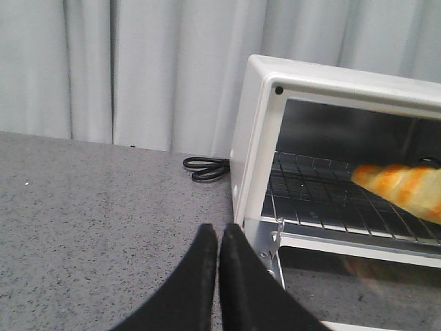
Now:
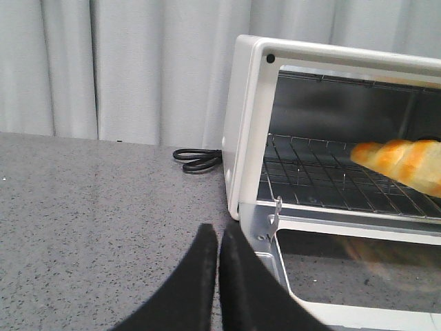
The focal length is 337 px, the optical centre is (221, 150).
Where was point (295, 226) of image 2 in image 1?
[295, 243]
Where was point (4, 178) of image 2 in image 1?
[27, 182]
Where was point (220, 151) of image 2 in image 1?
[228, 160]
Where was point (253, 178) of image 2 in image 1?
[259, 195]
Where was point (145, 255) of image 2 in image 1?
[156, 264]
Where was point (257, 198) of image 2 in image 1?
[261, 214]
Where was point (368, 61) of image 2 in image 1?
[370, 95]
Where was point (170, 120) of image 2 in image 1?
[181, 128]
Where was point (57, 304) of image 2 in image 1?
[77, 309]
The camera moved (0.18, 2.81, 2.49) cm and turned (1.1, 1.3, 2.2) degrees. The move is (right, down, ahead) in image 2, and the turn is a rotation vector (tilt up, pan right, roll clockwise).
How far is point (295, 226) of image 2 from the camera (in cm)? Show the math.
In image 1: (295, 243)
Lens distortion: small
With the camera's turn undone = (295, 243) rotated by (-1.1, -1.3, -2.2) degrees = (291, 247)
Disparity in y = 247 - 226 = 21 px
Pixels from centre = 247 - 150 = 97 px
Depth = (focal length * move down - pixels from centre * move ahead) / disparity = (337 * 2.81 - 97 * 2.49) / 21 = (946.97 - 241.53) / 21 = 705.44 / 21 = 33.6 cm
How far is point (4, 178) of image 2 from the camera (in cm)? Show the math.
In image 1: (27, 182)
Lens distortion: small
With the camera's turn undone = (27, 182) rotated by (-1.1, -1.3, -2.2) degrees = (18, 197)
Disparity in y = 197 - 178 = 19 px
Pixels from centre = 197 - 150 = 47 px
Depth = (focal length * move down - pixels from centre * move ahead) / disparity = (337 * 2.81 - 47 * 2.49) / 19 = (946.97 - 117.03) / 19 = 829.94 / 19 = 43.7 cm
